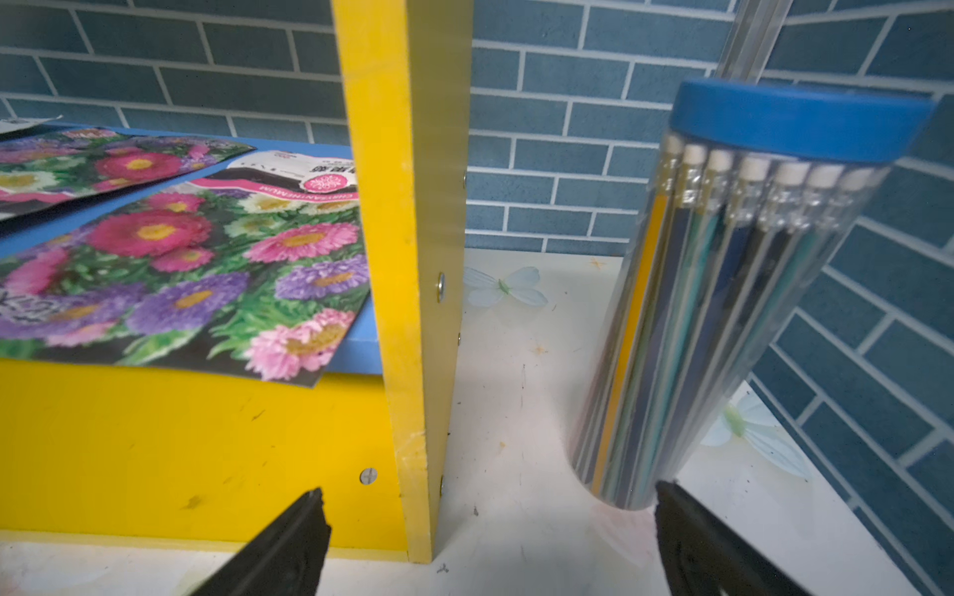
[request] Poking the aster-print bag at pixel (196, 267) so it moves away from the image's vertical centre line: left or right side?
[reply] right
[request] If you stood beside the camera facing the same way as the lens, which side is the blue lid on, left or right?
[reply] right
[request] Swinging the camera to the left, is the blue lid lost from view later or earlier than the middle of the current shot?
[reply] earlier
